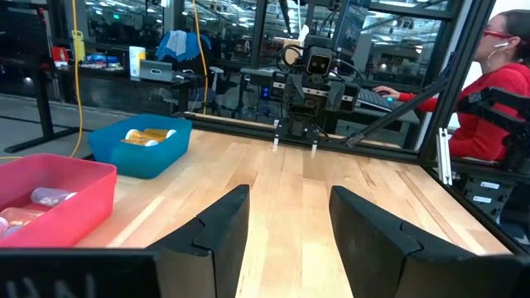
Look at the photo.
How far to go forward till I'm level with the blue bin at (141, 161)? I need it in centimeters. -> 34.3 cm.
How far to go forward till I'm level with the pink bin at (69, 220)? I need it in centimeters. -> 15.3 cm.
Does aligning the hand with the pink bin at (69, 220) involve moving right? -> No.
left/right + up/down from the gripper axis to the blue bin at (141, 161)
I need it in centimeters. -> Left 23.5 cm, down 12.1 cm.
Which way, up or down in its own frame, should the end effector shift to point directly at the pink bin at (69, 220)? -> Down.
